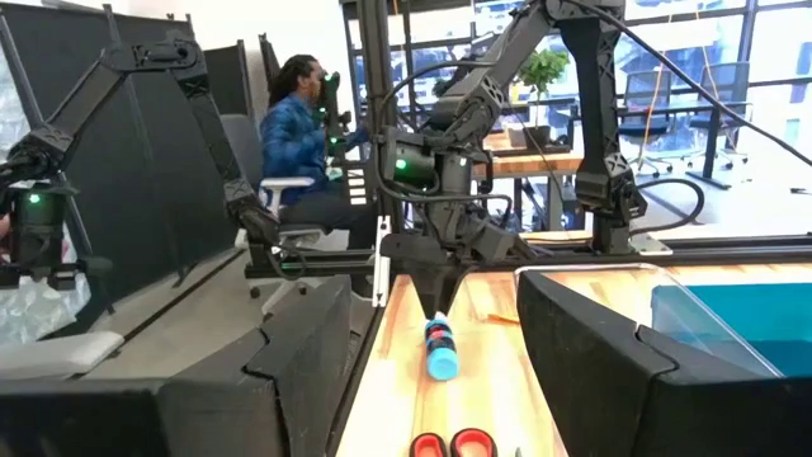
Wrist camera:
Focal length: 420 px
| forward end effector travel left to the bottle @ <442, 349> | 10.9 inches |
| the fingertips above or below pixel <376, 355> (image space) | above |
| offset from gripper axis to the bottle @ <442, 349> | 1.2 inches right, then 9.0 inches down |
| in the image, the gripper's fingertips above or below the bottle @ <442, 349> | above |
